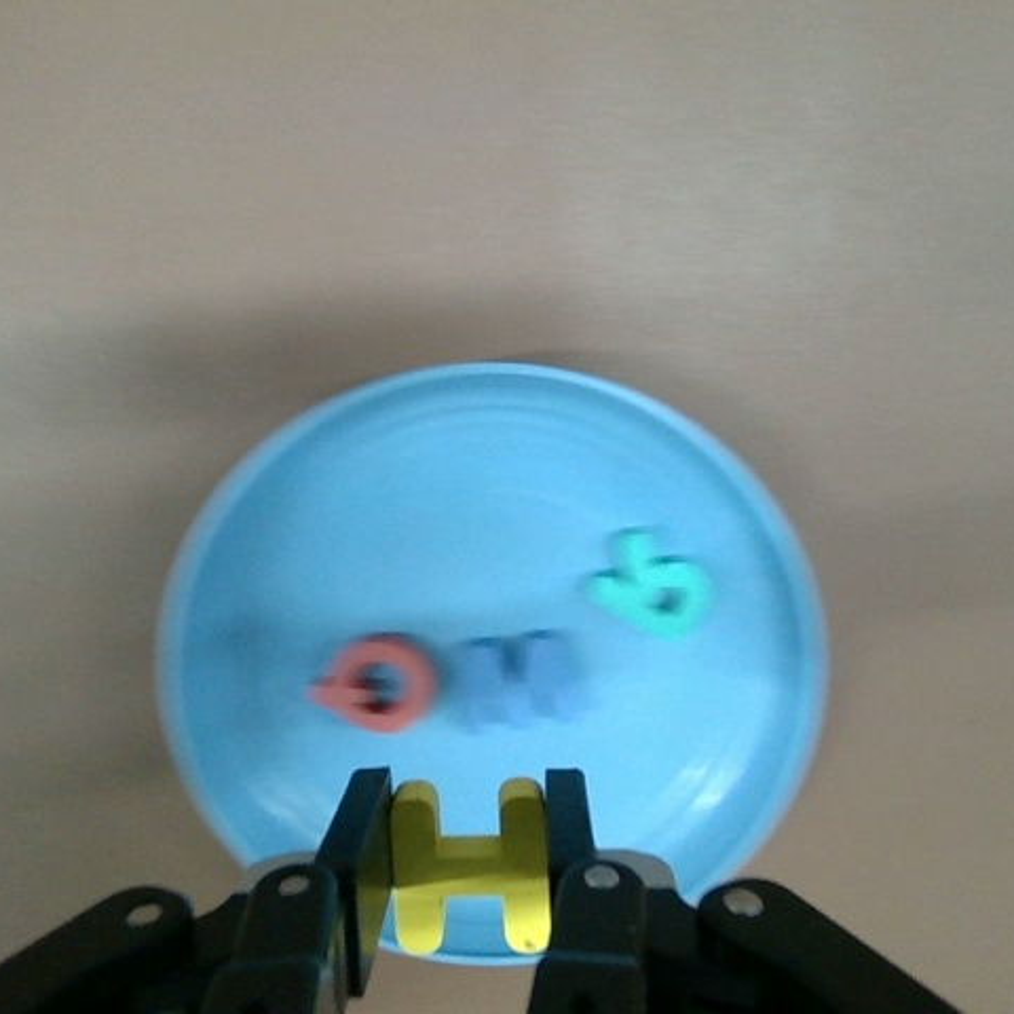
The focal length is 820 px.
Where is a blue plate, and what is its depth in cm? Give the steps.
Pixel: (448, 505)
Edge pixels: (168, 596), (825, 649)
Size in the image = sqrt((825 - 168)^2 + (649 - 596)^2) = 659 px
True size ≈ 19.5 cm
Depth = focal length * true size / size in the image = 820 * 19.5 / 659 = 24.3 cm
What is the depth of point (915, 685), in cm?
27.6
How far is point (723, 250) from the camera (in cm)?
24.4
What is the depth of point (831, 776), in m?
0.284
